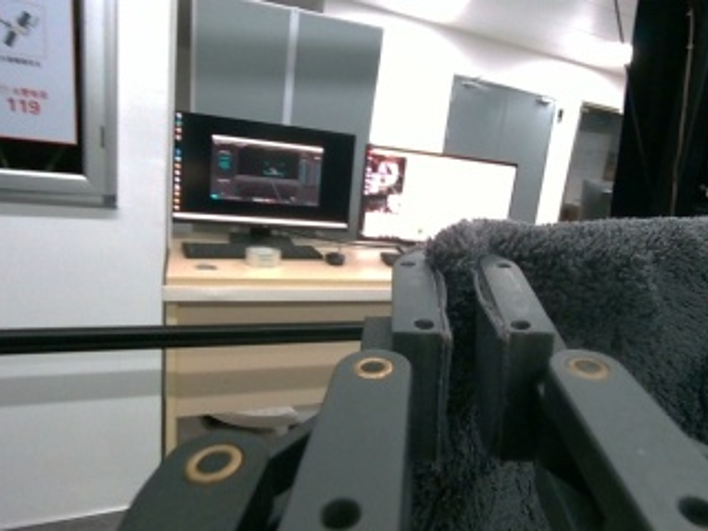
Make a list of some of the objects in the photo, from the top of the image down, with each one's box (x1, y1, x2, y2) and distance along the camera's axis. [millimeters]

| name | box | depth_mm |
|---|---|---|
| gray cabinet | [177, 0, 383, 186] | 1753 |
| black computer monitor | [173, 111, 356, 237] | 1630 |
| black computer monitor | [358, 144, 518, 243] | 1817 |
| black computer monitor | [580, 179, 613, 219] | 2432 |
| wooden desk | [164, 241, 392, 451] | 1356 |
| black keyboard | [181, 241, 323, 259] | 1480 |
| tape roll | [246, 246, 281, 268] | 1416 |

